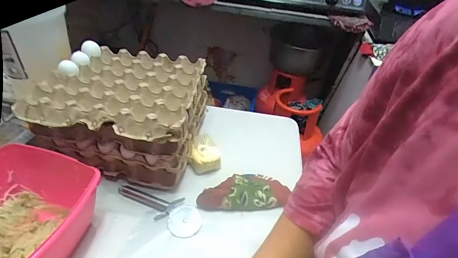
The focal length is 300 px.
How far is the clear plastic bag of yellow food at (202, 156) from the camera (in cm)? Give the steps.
Opposite edges: (203, 133), (203, 174)
Real size ≈ 9.3 cm
Size in the image = 174 − 133 = 41 px
Distance from the camera = focal length × real size ÷ size in the image = 300 × 9.3 ÷ 41 = 68.0 cm
